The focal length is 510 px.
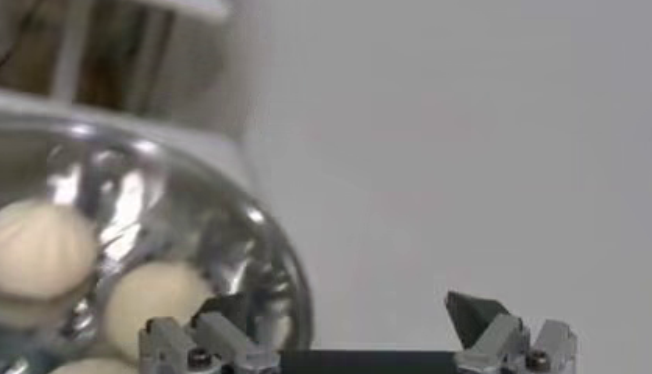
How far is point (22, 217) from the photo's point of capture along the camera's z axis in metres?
0.346

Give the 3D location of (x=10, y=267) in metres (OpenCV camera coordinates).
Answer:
(-0.206, 0.052, 0.332)

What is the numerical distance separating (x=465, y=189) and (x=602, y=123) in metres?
0.138

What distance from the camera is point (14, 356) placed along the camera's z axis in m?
0.313

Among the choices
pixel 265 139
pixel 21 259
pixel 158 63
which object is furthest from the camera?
pixel 158 63

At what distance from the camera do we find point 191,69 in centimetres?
140.6

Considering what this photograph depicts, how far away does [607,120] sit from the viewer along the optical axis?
14.71 inches

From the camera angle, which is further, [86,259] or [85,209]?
[85,209]

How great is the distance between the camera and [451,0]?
0.540 m

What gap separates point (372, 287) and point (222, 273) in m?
0.230

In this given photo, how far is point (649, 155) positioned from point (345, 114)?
1.300 ft

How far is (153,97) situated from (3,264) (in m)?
1.478

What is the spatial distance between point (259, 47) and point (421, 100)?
0.527 m

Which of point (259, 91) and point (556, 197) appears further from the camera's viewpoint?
point (259, 91)

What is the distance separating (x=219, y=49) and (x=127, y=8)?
0.735m

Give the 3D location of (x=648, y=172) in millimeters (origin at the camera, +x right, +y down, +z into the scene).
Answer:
(219, -10, 344)

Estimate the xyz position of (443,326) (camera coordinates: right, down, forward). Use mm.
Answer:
(111, 131, 480)

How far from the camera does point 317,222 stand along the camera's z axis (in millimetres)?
703

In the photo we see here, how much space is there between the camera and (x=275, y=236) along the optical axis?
1.290ft

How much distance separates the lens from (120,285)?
0.352 meters

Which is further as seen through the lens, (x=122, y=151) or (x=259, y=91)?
(x=259, y=91)

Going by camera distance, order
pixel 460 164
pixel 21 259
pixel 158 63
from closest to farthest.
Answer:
pixel 21 259
pixel 460 164
pixel 158 63

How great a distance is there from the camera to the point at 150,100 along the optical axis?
1720mm
